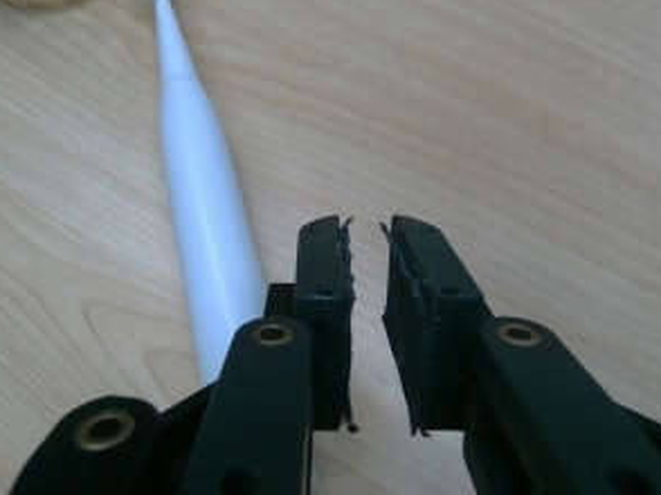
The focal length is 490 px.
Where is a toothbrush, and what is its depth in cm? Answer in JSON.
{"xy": [225, 286], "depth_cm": 15.4}
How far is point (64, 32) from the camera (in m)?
0.222
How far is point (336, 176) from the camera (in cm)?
18.6
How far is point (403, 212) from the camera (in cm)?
17.9
